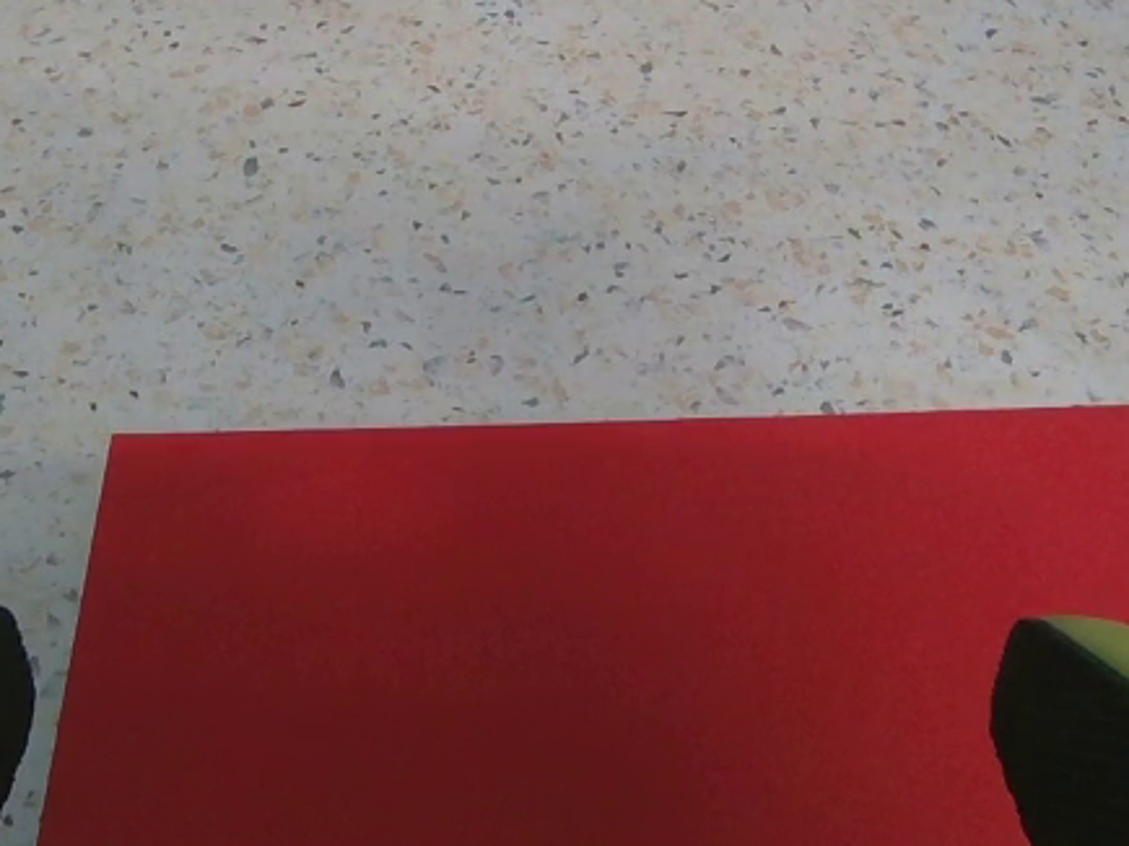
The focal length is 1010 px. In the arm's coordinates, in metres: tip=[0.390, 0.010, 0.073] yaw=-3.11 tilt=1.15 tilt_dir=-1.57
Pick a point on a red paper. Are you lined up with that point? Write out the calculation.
Red paper: at (603, 668)
Going straight down, the gripper lands at: (481, 814)
Error right in the image ≈ 0.019 m
Error up in the image ≈ 0.021 m
Image right, in the arm's axes = (cos(yaw), sin(yaw)) = (cos(-3.11), sin(-3.11)) = (-1.000, -0.032)
Image up, in the arm's axes = (-sin(yaw), cos(yaw)) = (0.032, -1.000)
Move = error right × image right + error up × image up = 0.019 × (-1.000, -0.032) + 0.021 × (0.032, -1.000) = (-0.018, -0.022) m
Goal = tip + move = (0.390, 0.010) + (-0.018, -0.022) = (0.372, -0.012) m
Distance to move = √((-0.018)² + (-0.022)²) = 0.028 m
Lined up (within 0.02 m)? 0.028 ≥ 0.02, so no
